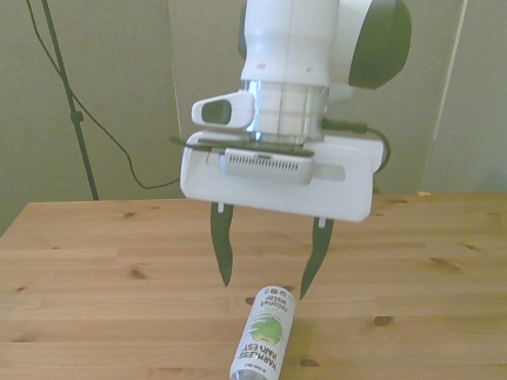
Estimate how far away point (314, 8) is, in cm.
39.4
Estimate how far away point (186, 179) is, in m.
0.49
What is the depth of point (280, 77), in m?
0.41
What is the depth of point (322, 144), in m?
0.44
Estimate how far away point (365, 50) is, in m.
0.47
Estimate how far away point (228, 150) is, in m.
0.47
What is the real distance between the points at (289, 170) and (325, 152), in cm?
3.9
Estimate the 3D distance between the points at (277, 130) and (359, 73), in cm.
13.6
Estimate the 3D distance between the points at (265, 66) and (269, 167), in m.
0.10
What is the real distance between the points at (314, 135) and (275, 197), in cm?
7.2
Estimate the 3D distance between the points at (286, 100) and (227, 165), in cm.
9.4
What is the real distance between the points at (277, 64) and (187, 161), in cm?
13.4
